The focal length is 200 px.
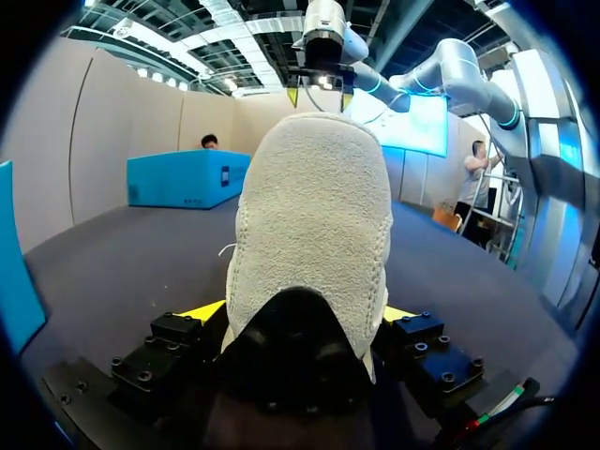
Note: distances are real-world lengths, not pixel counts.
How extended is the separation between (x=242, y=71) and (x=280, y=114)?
299.3cm

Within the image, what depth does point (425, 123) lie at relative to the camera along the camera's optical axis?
145.9 cm

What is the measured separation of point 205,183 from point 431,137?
201.2 centimetres

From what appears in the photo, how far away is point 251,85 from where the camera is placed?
406.4cm

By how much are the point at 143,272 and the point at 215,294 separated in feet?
0.314

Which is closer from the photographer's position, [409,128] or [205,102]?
[409,128]

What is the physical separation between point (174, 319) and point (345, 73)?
443mm

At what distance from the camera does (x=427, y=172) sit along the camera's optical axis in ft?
5.987

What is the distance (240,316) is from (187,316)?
0.033 metres

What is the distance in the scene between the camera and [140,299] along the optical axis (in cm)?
12.5

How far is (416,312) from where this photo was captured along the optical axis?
14.4cm

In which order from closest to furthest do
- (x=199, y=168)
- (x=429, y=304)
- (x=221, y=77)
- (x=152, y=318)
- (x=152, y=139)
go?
(x=152, y=318)
(x=429, y=304)
(x=199, y=168)
(x=152, y=139)
(x=221, y=77)

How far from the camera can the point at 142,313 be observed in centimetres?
11.1

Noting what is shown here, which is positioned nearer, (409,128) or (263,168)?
(263,168)

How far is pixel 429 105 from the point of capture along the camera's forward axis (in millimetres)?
1370

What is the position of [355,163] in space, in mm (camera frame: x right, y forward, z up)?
(17, 56, 20)

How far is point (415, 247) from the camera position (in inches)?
11.74

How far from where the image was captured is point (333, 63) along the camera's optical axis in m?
0.286

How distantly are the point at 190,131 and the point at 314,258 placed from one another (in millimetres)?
2719

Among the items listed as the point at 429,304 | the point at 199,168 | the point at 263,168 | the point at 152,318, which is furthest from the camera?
the point at 199,168

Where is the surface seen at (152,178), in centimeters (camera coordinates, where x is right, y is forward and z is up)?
(-38.4, 40.5, 13.4)

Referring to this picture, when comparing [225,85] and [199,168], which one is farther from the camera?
[225,85]

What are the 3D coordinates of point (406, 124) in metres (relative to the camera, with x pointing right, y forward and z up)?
(1.077, 1.562, 1.051)
